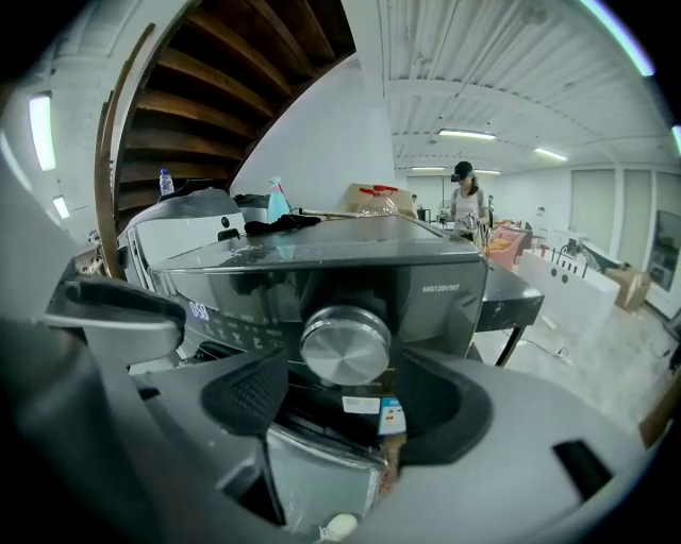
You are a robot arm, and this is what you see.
Who's farther from the camera here, the bottle seen at column 278, row 203 or the spot at pixel column 420, row 259? -> The bottle seen at column 278, row 203.
Report the point-to-point distance between the washing machine seen at column 320, row 267 and the bottle seen at column 278, row 203. -> 512 mm.
The washing machine seen at column 320, row 267 is less than 62 mm from camera, true? Answer yes or no. -> No.
Which is closer to the camera if you compare the spot at pixel column 381, row 134 and the spot at pixel column 384, row 254? -> The spot at pixel column 384, row 254.
Okay, the spot at pixel column 399, row 285 versus the spot at pixel column 350, row 179: which one's closer to the camera? -> The spot at pixel column 399, row 285.
What is the Euclidean distance between the spot at pixel column 420, row 259 and the spot at pixel column 424, row 315? -> 40 mm.
1000 mm: is the spot at pixel column 218, row 175 farther than that from the camera? Answer yes or no. -> Yes.
